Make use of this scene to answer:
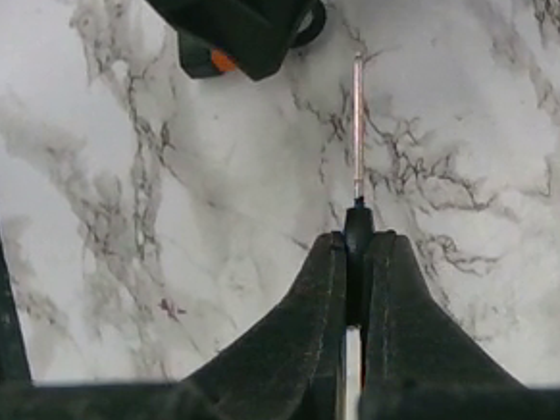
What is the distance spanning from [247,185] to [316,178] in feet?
0.114

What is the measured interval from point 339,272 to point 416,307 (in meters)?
0.025

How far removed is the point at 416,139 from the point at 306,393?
26.5cm

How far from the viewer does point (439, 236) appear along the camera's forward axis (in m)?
0.321

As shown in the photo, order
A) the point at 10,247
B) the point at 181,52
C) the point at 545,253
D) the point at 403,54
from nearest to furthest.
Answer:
the point at 545,253, the point at 403,54, the point at 181,52, the point at 10,247

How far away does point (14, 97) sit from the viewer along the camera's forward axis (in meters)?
0.444

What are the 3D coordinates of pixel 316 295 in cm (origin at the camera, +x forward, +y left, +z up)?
(11.2, -0.6, -1.2)

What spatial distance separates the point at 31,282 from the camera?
399mm

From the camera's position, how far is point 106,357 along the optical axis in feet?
1.212

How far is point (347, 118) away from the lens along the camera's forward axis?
1.167ft

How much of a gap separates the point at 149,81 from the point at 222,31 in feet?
0.432

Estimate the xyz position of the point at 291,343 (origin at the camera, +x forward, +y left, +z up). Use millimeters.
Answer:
(94, -2, -16)

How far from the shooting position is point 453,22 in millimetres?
348

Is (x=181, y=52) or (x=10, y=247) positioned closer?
(x=181, y=52)

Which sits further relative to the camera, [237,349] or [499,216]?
[499,216]

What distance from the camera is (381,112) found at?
13.76 inches

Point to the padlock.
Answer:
[222,60]

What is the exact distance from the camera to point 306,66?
37.3 cm
